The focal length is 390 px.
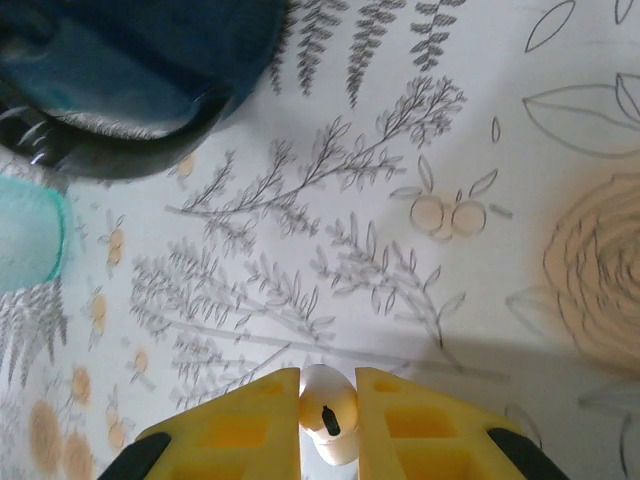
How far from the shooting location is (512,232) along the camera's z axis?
90 millimetres

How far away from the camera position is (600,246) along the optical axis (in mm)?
81

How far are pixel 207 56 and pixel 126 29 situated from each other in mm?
24

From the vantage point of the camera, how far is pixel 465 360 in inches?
3.74

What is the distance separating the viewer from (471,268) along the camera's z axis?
95 mm

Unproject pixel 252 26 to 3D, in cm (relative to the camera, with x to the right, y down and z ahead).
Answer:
(-2.1, -6.5, 11.8)

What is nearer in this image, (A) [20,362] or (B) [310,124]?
(B) [310,124]

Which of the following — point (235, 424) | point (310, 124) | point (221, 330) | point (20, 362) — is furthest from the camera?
point (20, 362)

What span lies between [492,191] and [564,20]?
0.131 feet

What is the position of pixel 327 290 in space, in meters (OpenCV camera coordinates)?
(0.001, 0.015, 0.118)

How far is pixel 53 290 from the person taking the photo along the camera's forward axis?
222 millimetres

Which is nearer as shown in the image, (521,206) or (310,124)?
(521,206)

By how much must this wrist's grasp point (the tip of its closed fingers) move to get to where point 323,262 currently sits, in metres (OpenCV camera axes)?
(-0.001, -0.029, 0.026)

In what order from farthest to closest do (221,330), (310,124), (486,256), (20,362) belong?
(20,362) → (221,330) → (310,124) → (486,256)

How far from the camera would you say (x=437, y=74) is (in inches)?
3.97

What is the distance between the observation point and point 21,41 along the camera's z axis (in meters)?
0.080

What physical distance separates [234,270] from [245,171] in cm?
3.5

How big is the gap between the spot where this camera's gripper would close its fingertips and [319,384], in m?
0.003

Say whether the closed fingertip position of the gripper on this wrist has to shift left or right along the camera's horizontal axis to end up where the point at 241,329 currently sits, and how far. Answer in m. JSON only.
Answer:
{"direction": "left", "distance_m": 0.030}

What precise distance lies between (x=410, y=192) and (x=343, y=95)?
0.037 meters

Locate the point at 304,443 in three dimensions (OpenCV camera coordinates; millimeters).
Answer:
(-6, 63, 121)

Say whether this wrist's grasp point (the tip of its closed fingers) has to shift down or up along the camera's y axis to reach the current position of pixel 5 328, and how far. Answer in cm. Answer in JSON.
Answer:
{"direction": "down", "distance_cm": 2.4}

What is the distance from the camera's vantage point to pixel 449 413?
0.225 ft

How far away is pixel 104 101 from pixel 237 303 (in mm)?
75

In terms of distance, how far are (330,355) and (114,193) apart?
137 millimetres

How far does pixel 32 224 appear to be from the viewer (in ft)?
0.629

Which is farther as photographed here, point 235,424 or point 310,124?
point 310,124
